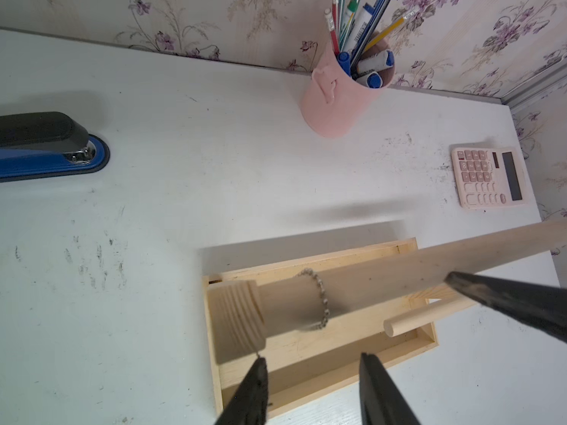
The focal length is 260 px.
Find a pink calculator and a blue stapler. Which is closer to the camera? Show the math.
Pink calculator: pixel (488, 169), depth ≈ 51.8 cm
Blue stapler: pixel (24, 145), depth ≈ 22.5 cm
Depths: 22.5 < 51.8
Closer: blue stapler
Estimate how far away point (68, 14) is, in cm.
29.0
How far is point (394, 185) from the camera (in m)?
0.445
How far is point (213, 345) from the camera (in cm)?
7.8
